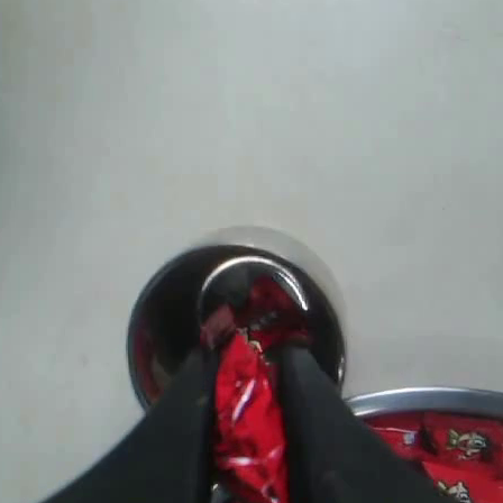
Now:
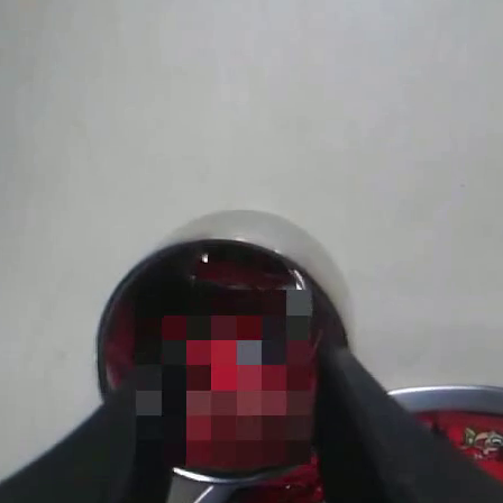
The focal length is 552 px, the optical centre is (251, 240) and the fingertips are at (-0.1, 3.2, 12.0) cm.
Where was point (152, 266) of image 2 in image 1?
[173, 270]
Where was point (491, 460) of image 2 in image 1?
[473, 461]
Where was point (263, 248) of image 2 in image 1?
[268, 253]
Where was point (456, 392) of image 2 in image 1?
[439, 393]
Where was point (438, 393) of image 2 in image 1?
[422, 394]
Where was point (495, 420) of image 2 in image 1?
[476, 421]
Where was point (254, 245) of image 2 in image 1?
[261, 250]
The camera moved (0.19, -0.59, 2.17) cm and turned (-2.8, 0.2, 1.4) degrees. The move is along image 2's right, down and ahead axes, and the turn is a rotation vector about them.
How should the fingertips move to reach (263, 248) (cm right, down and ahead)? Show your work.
In image 1: (268, 253)
Lens distortion: small
Corrected for the turn = (268, 253) rotated by (2.8, -0.2, -1.4) degrees = (266, 226)
Parallax in y = 226 − 248 = -22 px
Pixels from centre = 226 − 240 = -14 px
Depth = (focal length × move down − pixels from centre × move ahead) ÷ parallax = (552 × (-0.59) − (-14) × 2.17) ÷ (-22) = (-325.68 − (-30.38)) ÷ (-22) = -295.3 ÷ (-22) = 13.4 cm
Right of the camera = (x − centre x) × depth ÷ focal length = (263 − 251) × 13.4 ÷ 552 = 0.3 cm
Down from the camera = (y − centre y) × depth ÷ focal length = (248 − 240) × 13.4 ÷ 552 = 0.2 cm
From the fingertips = (right, down, depth) − fingertips = (0.3, 0.2, 13.4) − (-0.1, 3.2, 12.0) = (0.4, -3.0, 1.4) cm
Would closing now pinch that exact spot? no
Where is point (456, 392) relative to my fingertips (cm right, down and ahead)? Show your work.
In image 1: (439, 393)
Lens distortion: small
Corrected for the turn = (439, 393) rotated by (2.8, -0.2, -1.4) degrees = (438, 360)
Parallax in y = 360 − 392 = -32 px
Pixels from centre = 360 − 240 = 120 px
Depth = (focal length × move down − pixels from centre × move ahead) ÷ parallax = (552 × (-0.59) − 120 × 2.17) ÷ (-32) = (-325.68 − 260.4) ÷ (-32) = -586.08 ÷ (-32) = 18.3 cm
Right of the camera = (x − centre x) × depth ÷ focal length = (456 − 251) × 18.3 ÷ 552 = 6.8 cm
Down from the camera = (y − centre y) × depth ÷ focal length = (392 − 240) × 18.3 ÷ 552 = 5.0 cm
From the fingertips = (right, down, depth) − fingertips = (6.8, 5.0, 18.3) − (-0.1, 3.2, 12.0) = (6.9, 1.8, 6.3) cm
Would closing now pinch that exact spot? no
